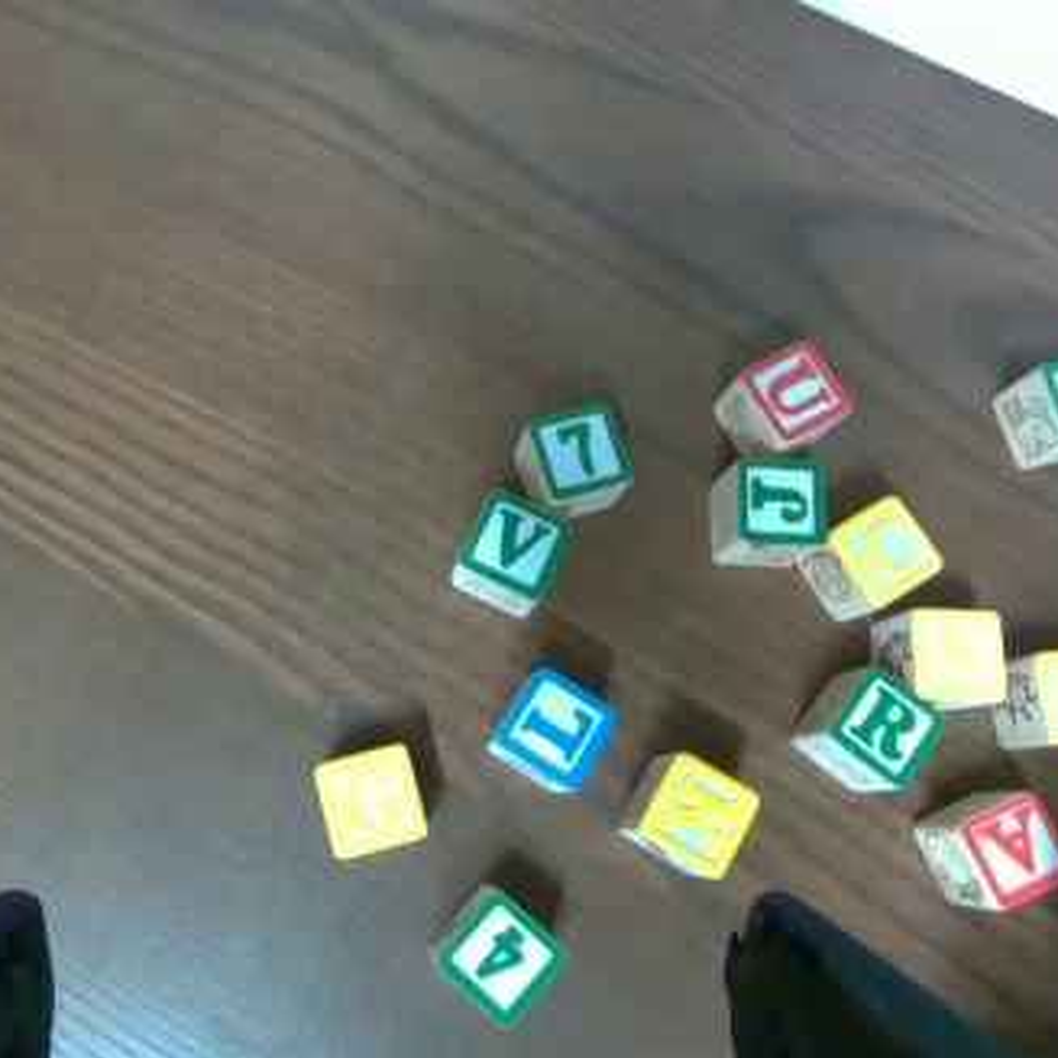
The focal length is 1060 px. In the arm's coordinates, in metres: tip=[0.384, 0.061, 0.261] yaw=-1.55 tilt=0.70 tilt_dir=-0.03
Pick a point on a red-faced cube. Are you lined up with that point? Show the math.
Red-faced cube: at (781, 406)
Going straight down, the gripper lands at: (343, 873)
Offset right in the image: about 0.148 m
Offset up in the image: about 0.157 m
Image right, in the arm's axes = (cos(yaw), sin(yaw)) = (cos(-1.55), sin(-1.55)) = (0.021, -1.000)
Image up, in the arm's axes = (-sin(yaw), cos(yaw)) = (1.000, 0.021)
Move = offset right * image right + offset up * image up = 0.148 * (0.021, -1.000) + 0.157 * (1.000, 0.021) = (0.160, -0.145) m
Goal = tip + move = (0.384, 0.061) + (0.160, -0.145) = (0.544, -0.084) m
Distance to move = sqrt(0.160^2 + (-0.145)^2) = 0.216 m
Lined up (within 0.02 m)? 0.216 >= 0.02, so no
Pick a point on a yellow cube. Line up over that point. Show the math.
Yellow cube: at (370, 807)
Going straight down, the gripper lands at: (343, 873)
Offset right in the image: about 0.007 m
Offset up in the image: about 0.021 m
Image right, in the arm's axes = (cos(yaw), sin(yaw)) = (cos(-1.55), sin(-1.55)) = (0.021, -1.000)
Image up, in the arm's axes = (-sin(yaw), cos(yaw)) = (1.000, 0.021)
Move = offset right * image right + offset up * image up = 0.007 * (0.021, -1.000) + 0.021 * (1.000, 0.021) = (0.021, -0.007) m
Goal = tip + move = (0.384, 0.061) + (0.021, -0.007) = (0.405, 0.054) m
Distance to move = sqrt(0.021^2 + (-0.007)^2) = 0.022 m
Lined up to begin with (within 0.02 m)? 0.022 >= 0.02, so no
